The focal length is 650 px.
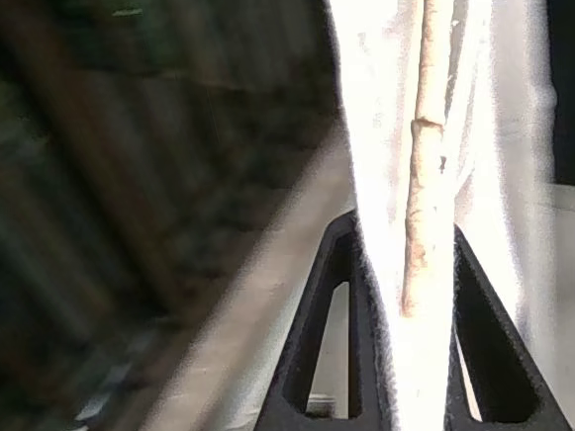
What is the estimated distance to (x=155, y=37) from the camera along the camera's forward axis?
1005mm

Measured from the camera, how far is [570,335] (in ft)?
4.397

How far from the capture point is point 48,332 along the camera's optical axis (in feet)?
3.092

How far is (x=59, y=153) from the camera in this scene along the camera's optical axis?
2.960 feet

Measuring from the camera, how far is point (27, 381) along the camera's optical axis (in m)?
0.903

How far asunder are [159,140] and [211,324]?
14.59 inches

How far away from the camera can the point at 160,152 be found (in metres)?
1.051

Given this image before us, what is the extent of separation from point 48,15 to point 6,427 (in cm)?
54.9

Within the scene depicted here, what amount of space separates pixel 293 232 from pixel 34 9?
69.3 cm

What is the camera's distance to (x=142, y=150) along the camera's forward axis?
3.335ft

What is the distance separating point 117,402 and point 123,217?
0.325 m

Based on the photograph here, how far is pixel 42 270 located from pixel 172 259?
0.833 feet

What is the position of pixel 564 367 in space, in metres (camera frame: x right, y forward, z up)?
(0.579, 1.291, -0.317)

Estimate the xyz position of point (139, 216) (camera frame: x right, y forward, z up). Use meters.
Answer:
(-0.227, 1.016, -0.004)

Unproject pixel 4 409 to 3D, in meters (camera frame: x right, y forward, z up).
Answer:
(-0.382, 0.886, -0.265)

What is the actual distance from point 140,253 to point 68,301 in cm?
13.1

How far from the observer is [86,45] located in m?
0.893

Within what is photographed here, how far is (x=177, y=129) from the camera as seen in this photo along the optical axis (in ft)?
3.542
